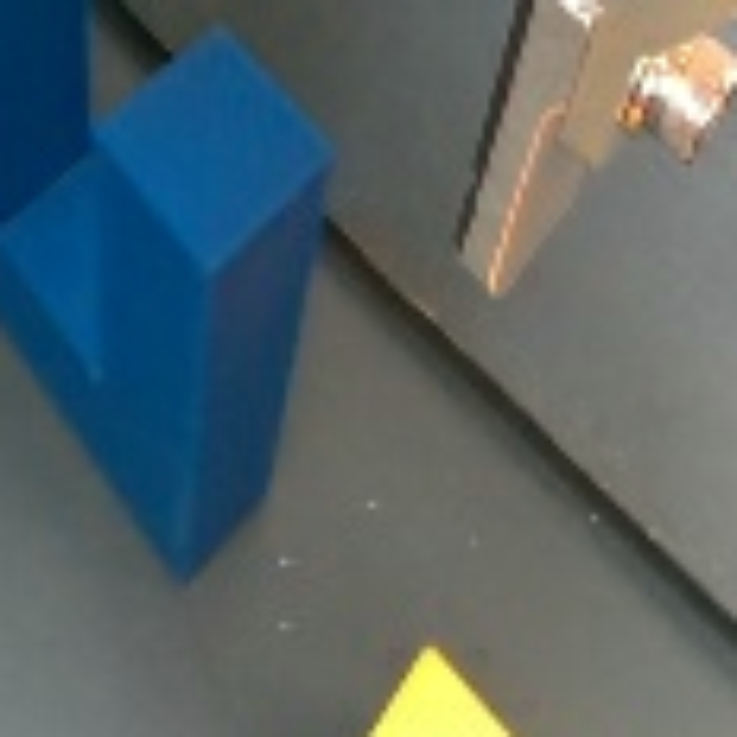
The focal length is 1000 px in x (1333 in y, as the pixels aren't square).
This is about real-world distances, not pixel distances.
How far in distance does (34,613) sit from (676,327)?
0.534 ft

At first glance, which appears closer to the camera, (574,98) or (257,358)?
(574,98)

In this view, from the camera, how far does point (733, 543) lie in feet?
0.844

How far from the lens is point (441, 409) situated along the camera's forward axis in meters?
0.276

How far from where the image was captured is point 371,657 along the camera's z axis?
0.245m

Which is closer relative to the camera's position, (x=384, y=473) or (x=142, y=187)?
(x=142, y=187)

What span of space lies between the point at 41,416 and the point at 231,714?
0.242 feet

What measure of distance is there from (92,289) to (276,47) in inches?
3.51

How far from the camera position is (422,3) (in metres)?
0.270

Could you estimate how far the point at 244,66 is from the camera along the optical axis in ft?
0.574

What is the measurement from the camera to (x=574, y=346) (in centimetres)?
26.5

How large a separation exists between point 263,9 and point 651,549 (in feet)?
0.495

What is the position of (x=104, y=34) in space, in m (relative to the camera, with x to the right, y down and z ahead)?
(-0.083, -0.079, 0.302)

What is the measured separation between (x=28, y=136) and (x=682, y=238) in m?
0.159

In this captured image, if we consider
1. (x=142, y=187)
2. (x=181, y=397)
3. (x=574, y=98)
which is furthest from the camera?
(x=181, y=397)

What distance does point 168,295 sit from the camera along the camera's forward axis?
0.561ft

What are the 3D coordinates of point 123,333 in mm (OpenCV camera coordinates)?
(-48, -5, 194)

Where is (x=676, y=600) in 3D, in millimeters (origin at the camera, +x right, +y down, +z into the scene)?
(75, 42, 269)

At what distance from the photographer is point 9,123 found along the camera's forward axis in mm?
209

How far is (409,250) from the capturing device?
0.903 feet

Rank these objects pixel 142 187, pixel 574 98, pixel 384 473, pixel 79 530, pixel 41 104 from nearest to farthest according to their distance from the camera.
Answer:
pixel 574 98
pixel 142 187
pixel 41 104
pixel 79 530
pixel 384 473

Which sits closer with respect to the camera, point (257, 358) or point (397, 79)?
point (257, 358)

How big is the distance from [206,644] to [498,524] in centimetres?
7.8
